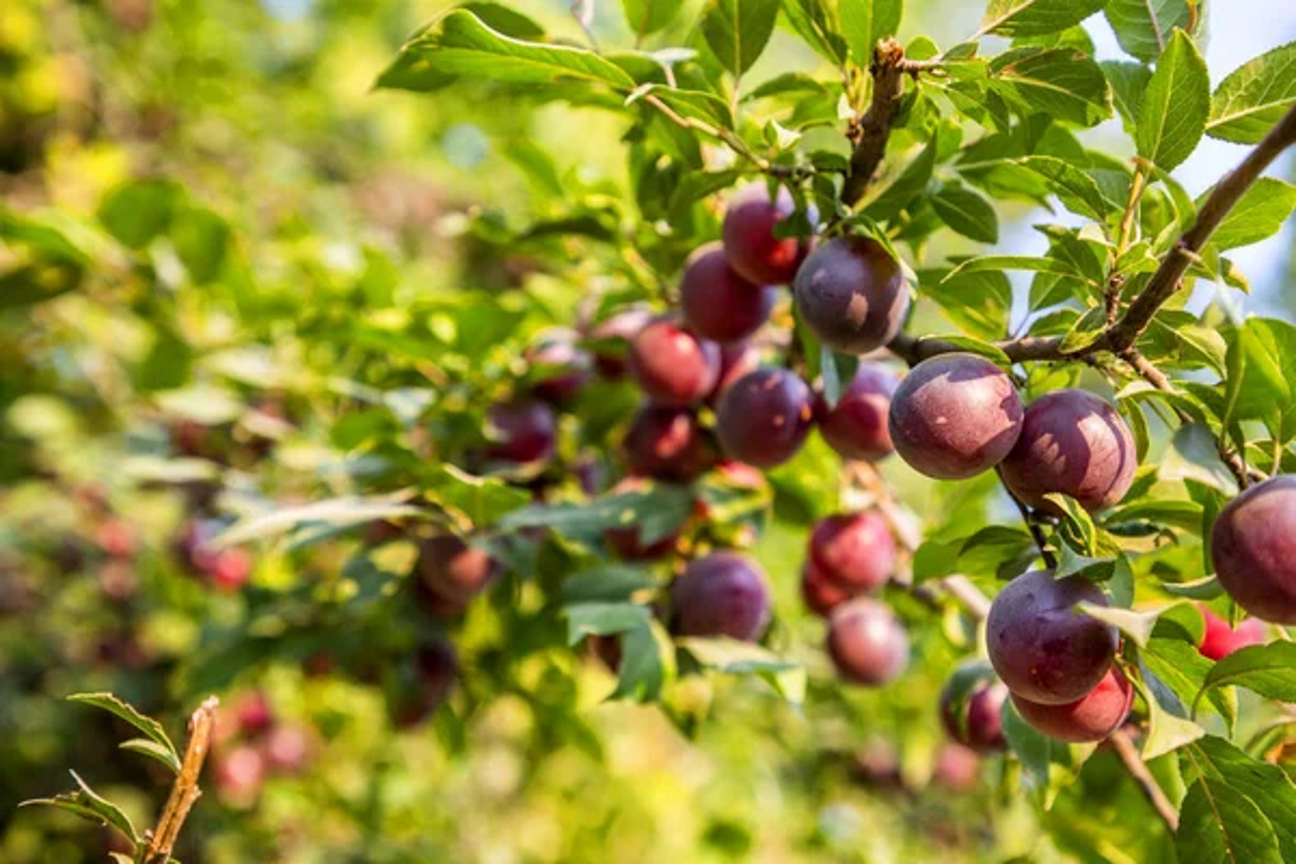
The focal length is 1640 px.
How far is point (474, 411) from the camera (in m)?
0.613
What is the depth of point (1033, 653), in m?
0.377
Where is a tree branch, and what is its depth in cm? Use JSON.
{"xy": [875, 119], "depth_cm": 43.2}
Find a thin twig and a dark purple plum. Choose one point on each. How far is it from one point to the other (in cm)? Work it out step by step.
Thin twig: pixel (1143, 778), depth ≈ 50.4 cm
Dark purple plum: pixel (955, 415), depth ≈ 39.0 cm
Offset in the image plane ≈ 13.6 cm
Depth offset = 50.4 - 39.0 = 11.4 cm
Straight-line distance = sqrt(offset in the image plane^2 + depth offset^2) = sqrt(13.6^2 + 11.4^2) = 17.7 cm
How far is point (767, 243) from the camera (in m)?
0.472
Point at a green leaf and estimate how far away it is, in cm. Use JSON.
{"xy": [493, 59], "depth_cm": 44.9}
